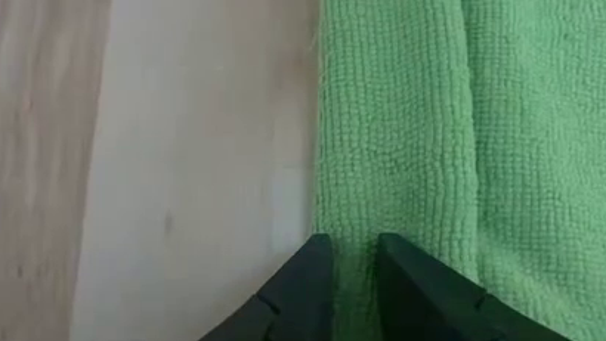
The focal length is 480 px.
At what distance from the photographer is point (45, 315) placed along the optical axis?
0.10m

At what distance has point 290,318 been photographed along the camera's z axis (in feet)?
0.22

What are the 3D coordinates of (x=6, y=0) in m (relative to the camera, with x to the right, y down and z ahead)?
(-0.075, -0.043, 0.122)

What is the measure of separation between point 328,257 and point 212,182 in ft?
0.12

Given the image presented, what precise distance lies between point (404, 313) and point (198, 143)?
63 millimetres

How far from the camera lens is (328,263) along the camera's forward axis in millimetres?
88

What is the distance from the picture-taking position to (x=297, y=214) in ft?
0.38

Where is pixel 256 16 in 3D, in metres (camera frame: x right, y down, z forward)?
(-0.013, -0.042, 0.131)

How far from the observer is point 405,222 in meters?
0.11

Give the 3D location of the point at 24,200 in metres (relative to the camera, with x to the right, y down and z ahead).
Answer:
(-0.062, 0.007, 0.108)

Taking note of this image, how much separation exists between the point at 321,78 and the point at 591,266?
80mm

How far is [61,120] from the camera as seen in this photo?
11.4 centimetres

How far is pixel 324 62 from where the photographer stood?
0.12 metres

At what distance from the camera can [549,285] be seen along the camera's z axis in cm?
11.2

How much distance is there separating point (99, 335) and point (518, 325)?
0.270 ft

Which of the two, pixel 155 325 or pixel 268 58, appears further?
pixel 268 58

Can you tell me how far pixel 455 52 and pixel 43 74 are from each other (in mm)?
102

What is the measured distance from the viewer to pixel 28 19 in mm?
121
